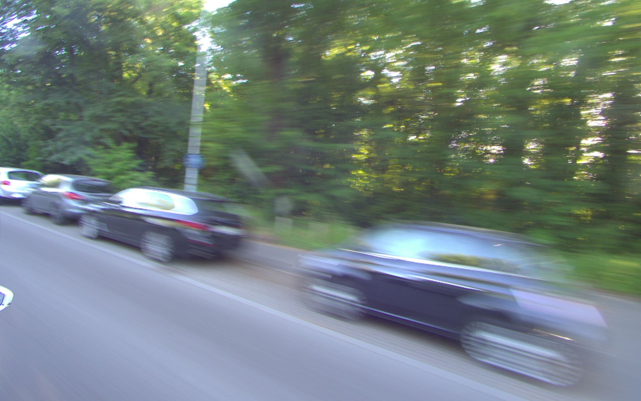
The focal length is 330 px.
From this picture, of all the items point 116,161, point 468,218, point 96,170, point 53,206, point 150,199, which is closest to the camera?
point 150,199

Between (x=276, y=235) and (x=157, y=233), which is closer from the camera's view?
(x=157, y=233)

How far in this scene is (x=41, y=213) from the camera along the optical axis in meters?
10.6

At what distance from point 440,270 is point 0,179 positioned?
16.3 m

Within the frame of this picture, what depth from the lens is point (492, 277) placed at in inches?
147

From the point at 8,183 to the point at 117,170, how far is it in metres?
5.26

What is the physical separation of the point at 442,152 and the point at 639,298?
8588 mm

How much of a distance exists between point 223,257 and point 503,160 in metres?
11.8

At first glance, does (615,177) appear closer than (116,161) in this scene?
Yes

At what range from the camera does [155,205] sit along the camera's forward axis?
295 inches

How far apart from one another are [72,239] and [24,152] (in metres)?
25.6

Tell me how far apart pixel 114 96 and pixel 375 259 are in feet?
71.3

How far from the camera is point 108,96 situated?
19.8m

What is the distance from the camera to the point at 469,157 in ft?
49.7

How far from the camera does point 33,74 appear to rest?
57.3 ft

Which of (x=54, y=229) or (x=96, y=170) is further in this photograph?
(x=96, y=170)

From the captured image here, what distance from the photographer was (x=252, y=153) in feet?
39.3

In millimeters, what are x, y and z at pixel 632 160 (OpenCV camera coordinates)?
(17469, -2661, 18515)

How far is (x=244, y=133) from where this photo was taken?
11.1m

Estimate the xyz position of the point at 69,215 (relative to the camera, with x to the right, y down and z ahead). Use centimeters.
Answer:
(-741, 16, 966)

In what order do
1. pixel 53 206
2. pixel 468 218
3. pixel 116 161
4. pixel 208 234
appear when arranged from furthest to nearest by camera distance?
pixel 116 161, pixel 468 218, pixel 53 206, pixel 208 234

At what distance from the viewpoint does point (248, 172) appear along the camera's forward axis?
533 inches

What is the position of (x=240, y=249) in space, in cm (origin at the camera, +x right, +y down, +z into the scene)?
(-177, 85, 719)
